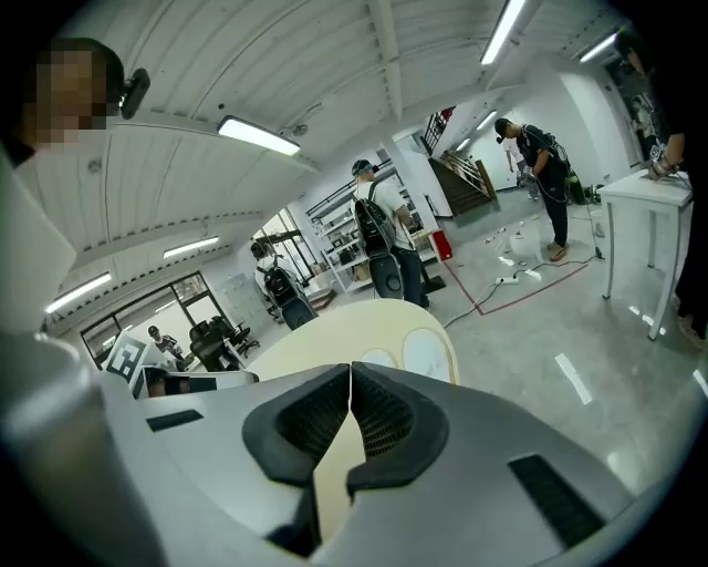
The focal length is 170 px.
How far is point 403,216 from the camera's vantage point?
1302mm

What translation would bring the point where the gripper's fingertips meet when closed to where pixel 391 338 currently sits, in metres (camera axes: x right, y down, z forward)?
(0.143, 0.134, 0.401)

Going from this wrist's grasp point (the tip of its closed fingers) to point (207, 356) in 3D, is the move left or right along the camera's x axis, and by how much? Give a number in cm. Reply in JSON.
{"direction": "left", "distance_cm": 181.0}

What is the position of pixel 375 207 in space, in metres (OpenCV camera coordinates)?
(0.215, -0.567, 1.256)

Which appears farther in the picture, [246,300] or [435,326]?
[246,300]

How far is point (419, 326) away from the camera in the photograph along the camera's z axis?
478 millimetres

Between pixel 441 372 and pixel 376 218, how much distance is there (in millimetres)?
1164

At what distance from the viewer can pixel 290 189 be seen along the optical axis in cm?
378.4

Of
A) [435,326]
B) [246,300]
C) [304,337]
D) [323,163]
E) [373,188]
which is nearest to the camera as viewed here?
[435,326]

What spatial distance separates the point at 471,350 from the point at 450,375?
1.19 m

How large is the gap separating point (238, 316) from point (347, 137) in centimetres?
522.7

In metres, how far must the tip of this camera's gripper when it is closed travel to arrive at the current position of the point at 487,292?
2.07

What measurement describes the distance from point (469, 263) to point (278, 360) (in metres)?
2.73

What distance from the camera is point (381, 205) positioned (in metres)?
1.29

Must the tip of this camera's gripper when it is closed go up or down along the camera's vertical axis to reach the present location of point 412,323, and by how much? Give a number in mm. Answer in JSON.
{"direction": "down", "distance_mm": 90}

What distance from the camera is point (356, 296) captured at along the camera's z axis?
3.59 meters

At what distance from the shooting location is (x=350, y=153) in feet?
10.07

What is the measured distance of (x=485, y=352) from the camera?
1003 mm

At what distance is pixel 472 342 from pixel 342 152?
13.027ft

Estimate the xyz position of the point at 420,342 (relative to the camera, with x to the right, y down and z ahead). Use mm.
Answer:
(179, 156, 381)

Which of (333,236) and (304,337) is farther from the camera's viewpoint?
(333,236)

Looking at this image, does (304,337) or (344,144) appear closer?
(304,337)

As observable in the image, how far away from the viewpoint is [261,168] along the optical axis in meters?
2.50

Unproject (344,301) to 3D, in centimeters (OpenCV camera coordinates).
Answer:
(-8.2, 49.1, 366.3)

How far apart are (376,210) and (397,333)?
1.03m

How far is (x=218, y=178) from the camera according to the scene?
6.635ft

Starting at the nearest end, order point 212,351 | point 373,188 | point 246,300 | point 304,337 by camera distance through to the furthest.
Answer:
point 304,337
point 373,188
point 212,351
point 246,300
